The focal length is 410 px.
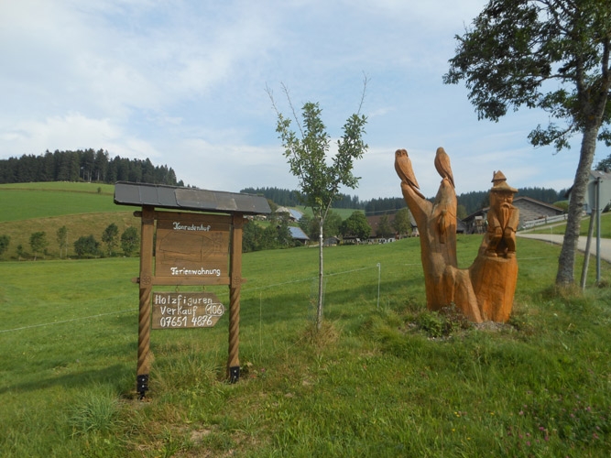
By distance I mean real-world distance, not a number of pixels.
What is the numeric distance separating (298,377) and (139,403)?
6.07 ft

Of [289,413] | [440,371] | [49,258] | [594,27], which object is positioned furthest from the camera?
[49,258]

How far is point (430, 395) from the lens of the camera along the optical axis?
4293mm

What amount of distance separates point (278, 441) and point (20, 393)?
5074mm

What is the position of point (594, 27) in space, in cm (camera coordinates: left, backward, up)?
(-598, -843, 415)

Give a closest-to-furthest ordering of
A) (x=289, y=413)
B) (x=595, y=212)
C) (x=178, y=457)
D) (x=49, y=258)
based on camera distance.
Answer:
1. (x=178, y=457)
2. (x=289, y=413)
3. (x=595, y=212)
4. (x=49, y=258)

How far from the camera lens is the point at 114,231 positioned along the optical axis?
5206 cm

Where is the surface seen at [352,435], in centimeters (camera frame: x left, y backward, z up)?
(-41, -361, -183)

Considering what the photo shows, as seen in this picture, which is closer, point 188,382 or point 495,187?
point 188,382

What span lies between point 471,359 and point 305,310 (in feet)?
19.2

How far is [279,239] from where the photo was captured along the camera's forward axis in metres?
67.7

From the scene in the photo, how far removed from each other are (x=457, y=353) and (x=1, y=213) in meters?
68.6

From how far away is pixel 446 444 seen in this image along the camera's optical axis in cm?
333

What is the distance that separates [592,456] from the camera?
9.88 feet

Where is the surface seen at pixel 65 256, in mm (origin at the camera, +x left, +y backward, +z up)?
(28272, -48062, -3183)

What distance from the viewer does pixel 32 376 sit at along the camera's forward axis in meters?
7.65

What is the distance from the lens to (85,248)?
49.0 meters

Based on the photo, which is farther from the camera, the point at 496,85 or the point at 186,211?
the point at 496,85

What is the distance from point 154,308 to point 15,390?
359cm

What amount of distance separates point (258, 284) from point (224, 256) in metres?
14.1

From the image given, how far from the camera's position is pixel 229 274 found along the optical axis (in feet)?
18.9

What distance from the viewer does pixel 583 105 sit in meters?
9.38

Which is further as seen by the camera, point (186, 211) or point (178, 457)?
point (186, 211)
